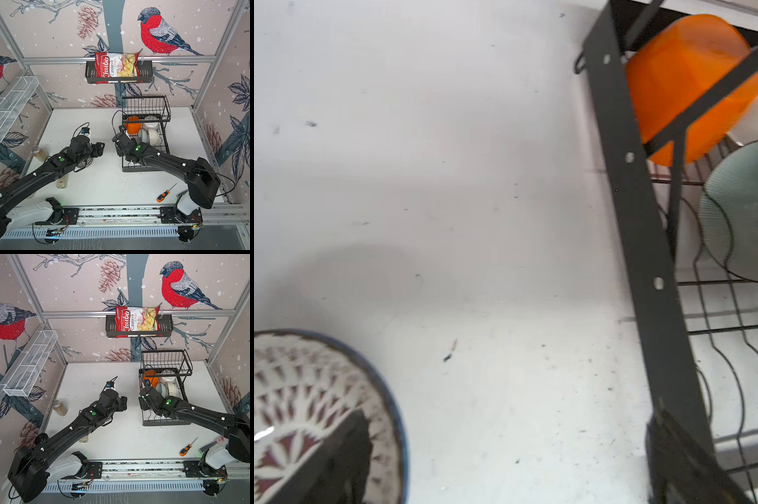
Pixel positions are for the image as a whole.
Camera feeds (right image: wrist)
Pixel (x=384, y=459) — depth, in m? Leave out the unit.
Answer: 0.173
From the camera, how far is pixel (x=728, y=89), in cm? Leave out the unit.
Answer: 21.0
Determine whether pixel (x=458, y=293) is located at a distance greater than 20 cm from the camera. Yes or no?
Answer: yes
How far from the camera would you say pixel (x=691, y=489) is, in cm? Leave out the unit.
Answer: 7.5
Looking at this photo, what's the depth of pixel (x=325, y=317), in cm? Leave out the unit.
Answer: 24.9
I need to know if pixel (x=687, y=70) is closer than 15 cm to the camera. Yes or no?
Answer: no
